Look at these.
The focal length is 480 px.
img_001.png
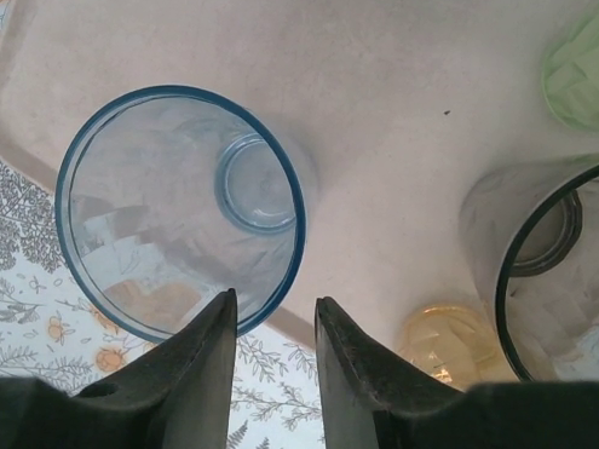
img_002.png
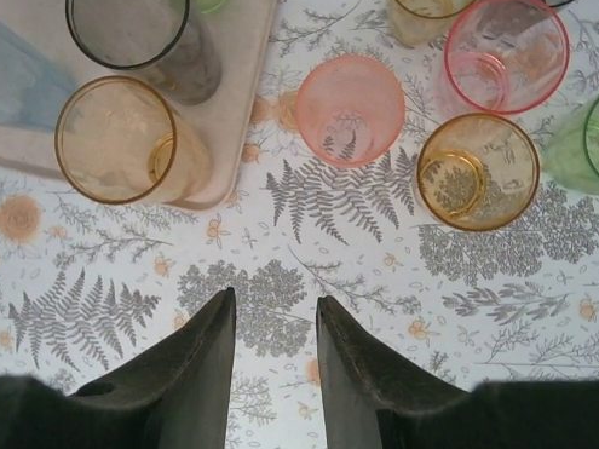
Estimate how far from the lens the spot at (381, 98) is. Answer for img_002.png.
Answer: 344 mm
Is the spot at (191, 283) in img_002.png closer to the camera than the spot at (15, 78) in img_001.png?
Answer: no
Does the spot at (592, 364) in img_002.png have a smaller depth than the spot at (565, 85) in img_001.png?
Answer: no
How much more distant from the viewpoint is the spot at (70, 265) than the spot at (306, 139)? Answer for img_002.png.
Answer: 106 mm
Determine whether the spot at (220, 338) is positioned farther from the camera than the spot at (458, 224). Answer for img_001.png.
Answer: no
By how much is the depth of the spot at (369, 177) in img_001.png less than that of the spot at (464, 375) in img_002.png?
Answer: 151 mm
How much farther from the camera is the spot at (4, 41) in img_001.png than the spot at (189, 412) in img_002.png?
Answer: 218 mm
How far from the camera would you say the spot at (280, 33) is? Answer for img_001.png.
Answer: 268 mm
